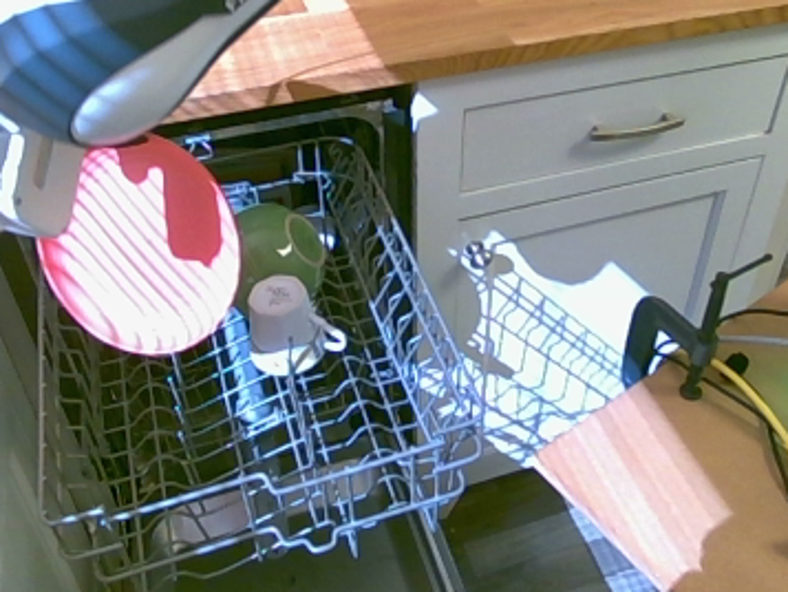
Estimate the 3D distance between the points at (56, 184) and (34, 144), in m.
0.036
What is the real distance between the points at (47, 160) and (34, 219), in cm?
4.0
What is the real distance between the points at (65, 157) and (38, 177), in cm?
2.9
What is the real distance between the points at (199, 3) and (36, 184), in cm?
24.5
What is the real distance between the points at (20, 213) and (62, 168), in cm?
4.9
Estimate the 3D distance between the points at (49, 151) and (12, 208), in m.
0.049
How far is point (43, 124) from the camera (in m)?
0.396
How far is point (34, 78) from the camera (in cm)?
37.7
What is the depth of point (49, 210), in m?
0.579
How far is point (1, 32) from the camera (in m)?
0.381
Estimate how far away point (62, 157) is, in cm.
58.5
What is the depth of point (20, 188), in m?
0.546
